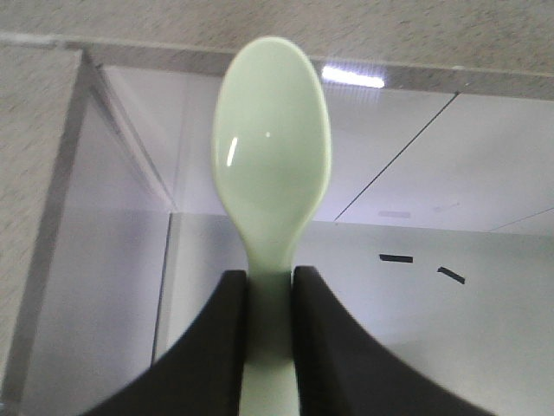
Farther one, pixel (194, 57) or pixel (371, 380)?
pixel (194, 57)
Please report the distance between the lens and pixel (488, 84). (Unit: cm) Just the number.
45.8
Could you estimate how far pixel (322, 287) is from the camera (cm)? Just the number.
10.4
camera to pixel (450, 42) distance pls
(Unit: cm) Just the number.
45.3
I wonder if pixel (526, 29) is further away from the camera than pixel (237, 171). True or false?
True.
